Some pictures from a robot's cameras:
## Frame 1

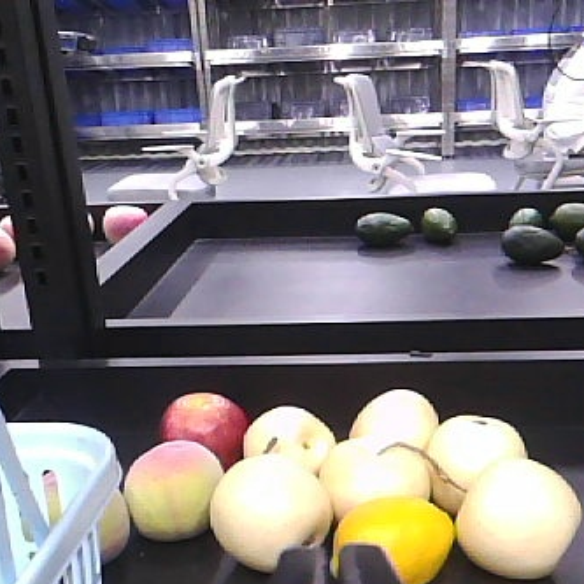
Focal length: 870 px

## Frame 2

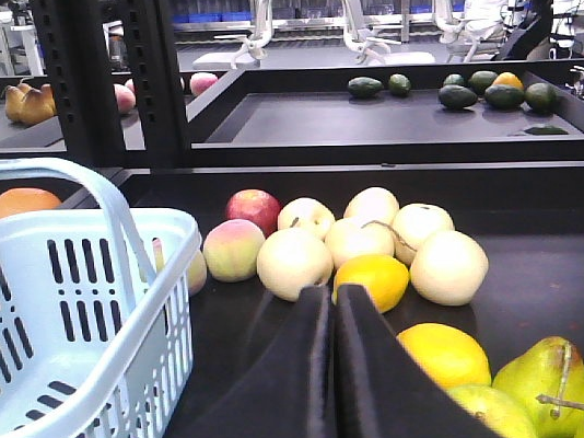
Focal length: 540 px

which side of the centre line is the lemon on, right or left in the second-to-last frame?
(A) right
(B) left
(A)
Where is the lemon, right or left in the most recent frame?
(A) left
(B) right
(B)
